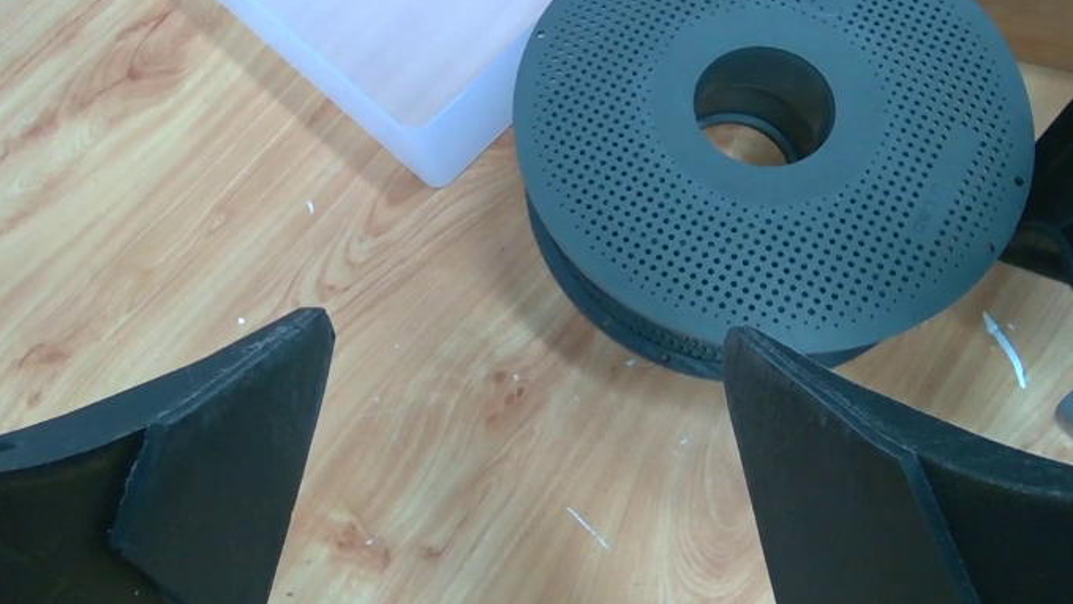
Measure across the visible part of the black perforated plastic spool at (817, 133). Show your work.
Actual size: about 19.5 cm
Endpoints: (521, 164), (1029, 111)
Apparent size = sqrt((1029 - 521)^2 + (164 - 111)^2) = 511 px
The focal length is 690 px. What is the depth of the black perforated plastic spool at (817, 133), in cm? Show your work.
Depth = focal length * actual size / apparent size = 690 * 19.5 / 511 = 26.3 cm
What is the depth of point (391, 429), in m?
0.302
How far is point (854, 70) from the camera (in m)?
0.270
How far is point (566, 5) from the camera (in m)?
0.292
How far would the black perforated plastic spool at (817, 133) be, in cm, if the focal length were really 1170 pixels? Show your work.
Depth = focal length * actual size / apparent size = 1170 * 19.5 / 511 = 44.6 cm
